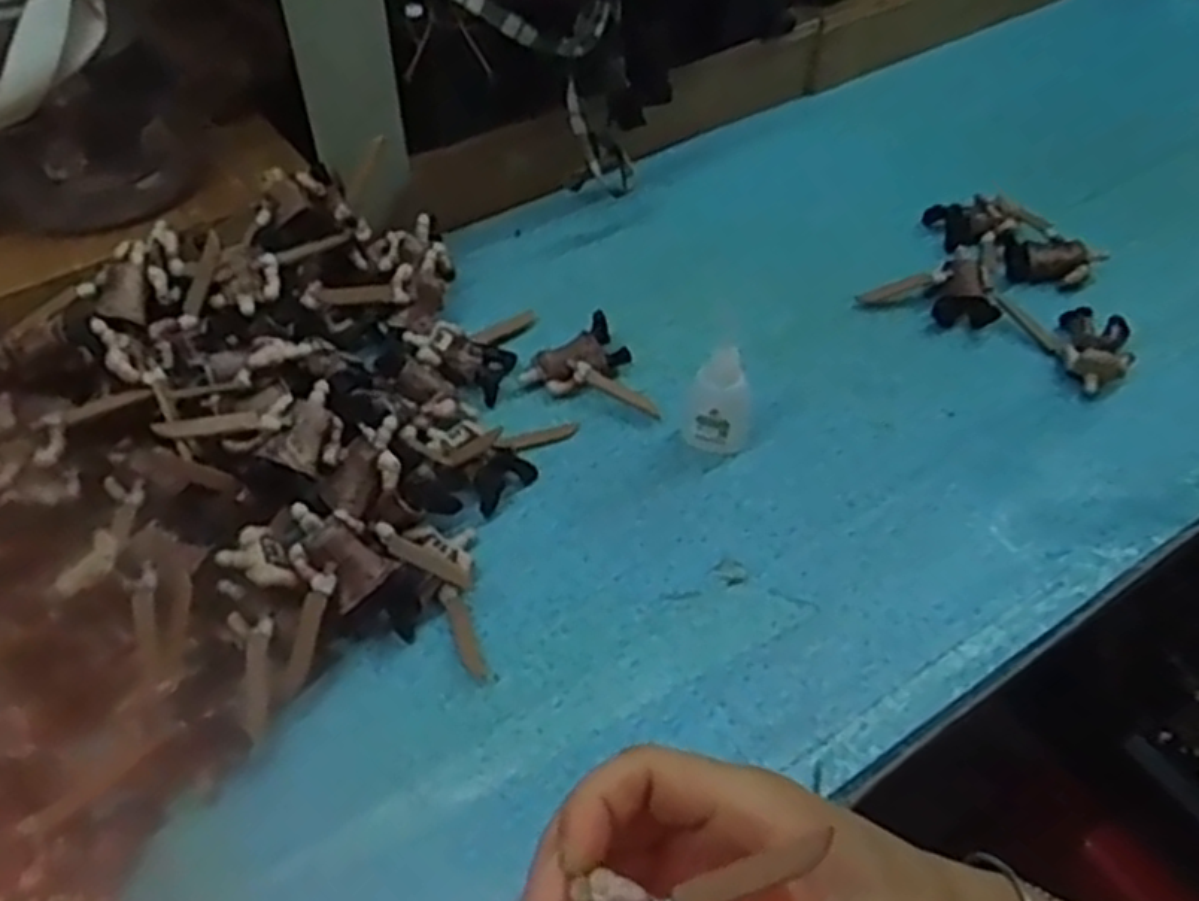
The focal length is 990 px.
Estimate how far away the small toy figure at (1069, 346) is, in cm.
57.4
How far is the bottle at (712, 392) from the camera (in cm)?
50.0
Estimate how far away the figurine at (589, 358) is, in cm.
54.8
